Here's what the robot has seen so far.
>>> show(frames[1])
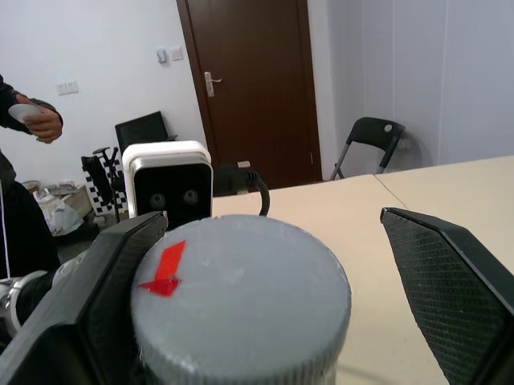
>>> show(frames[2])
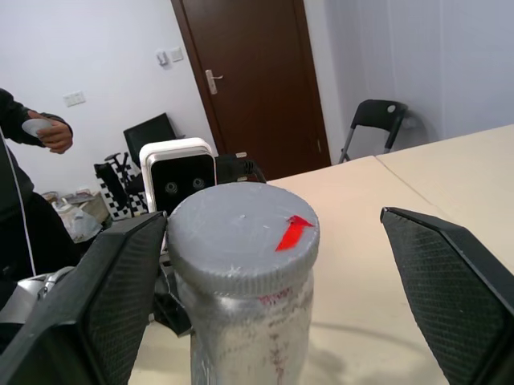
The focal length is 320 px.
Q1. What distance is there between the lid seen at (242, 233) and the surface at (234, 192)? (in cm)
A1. 2.4 cm

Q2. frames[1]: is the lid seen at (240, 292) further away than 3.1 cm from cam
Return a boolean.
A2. true

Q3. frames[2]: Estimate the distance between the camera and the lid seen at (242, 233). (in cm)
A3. Looks like 9.2 cm.

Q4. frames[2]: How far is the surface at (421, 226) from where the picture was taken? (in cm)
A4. I'd say 8.0 cm.

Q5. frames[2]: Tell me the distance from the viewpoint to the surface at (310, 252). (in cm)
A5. I'd estimate 8.6 cm.

